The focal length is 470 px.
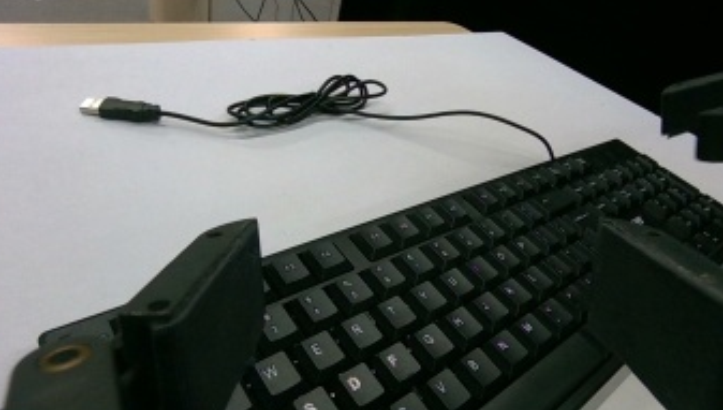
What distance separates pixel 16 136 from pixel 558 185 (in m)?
0.336

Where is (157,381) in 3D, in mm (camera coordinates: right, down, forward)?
(-30, 26, 69)

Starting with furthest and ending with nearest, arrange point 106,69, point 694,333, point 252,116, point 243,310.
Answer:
point 106,69 → point 252,116 → point 243,310 → point 694,333

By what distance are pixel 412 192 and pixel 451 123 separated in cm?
11.9

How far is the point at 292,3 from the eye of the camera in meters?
1.711

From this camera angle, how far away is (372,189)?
0.985 ft

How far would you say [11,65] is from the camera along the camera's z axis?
1.083 feet

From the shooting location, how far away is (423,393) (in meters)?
0.175

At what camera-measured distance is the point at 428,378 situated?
183mm

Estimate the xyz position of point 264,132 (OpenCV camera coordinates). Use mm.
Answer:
(-66, -51, 330)

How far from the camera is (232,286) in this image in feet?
0.296

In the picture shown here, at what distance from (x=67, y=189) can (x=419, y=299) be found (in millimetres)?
188

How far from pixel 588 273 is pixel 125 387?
0.239 m

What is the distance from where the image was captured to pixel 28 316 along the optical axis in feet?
0.618

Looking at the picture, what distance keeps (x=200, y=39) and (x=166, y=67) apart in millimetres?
107

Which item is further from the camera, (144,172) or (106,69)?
(106,69)

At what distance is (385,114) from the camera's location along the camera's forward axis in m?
0.365

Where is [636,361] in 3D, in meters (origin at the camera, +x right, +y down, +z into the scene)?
(0.049, 0.028, 0.080)

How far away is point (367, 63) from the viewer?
18.40 inches

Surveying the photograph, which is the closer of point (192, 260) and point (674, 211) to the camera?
point (192, 260)

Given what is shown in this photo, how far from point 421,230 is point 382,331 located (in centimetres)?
6.8

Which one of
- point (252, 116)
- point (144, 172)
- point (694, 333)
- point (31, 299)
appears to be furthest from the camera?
point (252, 116)

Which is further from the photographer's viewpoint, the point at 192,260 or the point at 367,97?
the point at 367,97
